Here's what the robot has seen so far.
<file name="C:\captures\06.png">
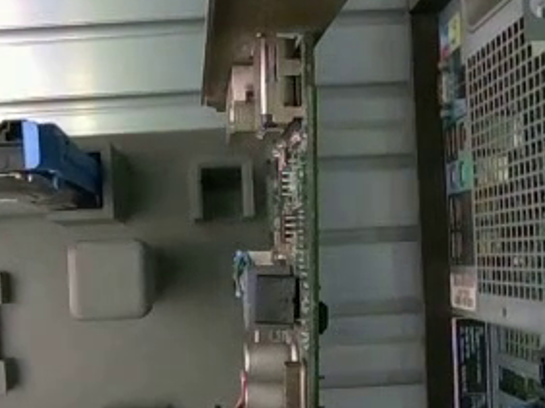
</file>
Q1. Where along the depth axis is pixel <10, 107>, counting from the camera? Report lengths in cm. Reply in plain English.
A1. Somewhere near 41.9 centimeters.

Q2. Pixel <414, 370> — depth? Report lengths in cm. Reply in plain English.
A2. 42.0 centimeters, roughly.

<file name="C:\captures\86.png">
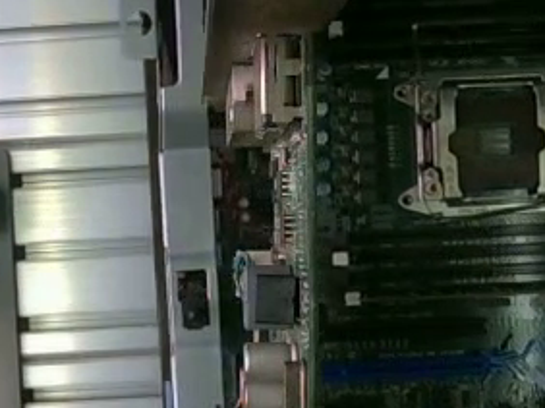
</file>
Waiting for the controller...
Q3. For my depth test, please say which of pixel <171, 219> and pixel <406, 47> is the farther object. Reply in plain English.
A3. pixel <406, 47>

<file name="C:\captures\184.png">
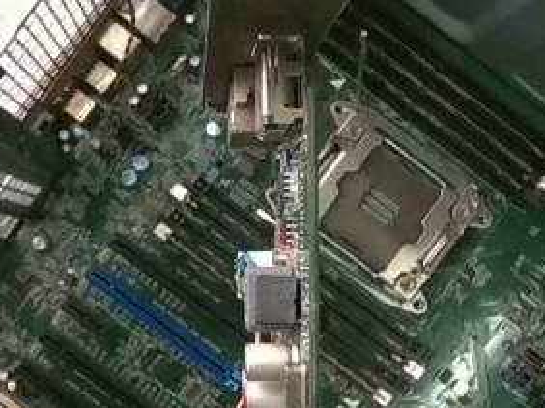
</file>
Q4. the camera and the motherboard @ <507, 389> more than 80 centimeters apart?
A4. Nope.

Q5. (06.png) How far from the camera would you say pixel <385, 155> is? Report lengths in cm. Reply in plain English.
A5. It's 42.7 centimeters away.

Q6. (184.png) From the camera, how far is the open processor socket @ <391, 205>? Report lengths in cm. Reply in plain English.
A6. Around 40.1 centimeters.

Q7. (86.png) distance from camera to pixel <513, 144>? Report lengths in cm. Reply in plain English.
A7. Its depth is about 41.1 centimeters.

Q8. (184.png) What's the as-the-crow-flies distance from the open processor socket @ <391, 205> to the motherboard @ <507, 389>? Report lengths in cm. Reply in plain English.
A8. Roughly 11.5 centimeters.

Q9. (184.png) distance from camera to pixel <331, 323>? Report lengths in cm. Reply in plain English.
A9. I'd estimate 39.5 centimeters.

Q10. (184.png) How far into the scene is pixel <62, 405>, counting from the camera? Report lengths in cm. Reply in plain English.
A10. Roughly 38.2 centimeters from the viewpoint.

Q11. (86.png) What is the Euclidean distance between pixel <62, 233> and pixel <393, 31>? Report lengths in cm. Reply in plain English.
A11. My estimate is 20.5 centimeters.

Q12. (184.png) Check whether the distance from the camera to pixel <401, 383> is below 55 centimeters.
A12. Yep.

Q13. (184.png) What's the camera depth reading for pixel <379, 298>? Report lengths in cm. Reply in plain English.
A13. 39.9 centimeters or so.

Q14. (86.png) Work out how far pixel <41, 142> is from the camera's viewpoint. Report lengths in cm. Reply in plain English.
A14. About 41.5 centimeters.

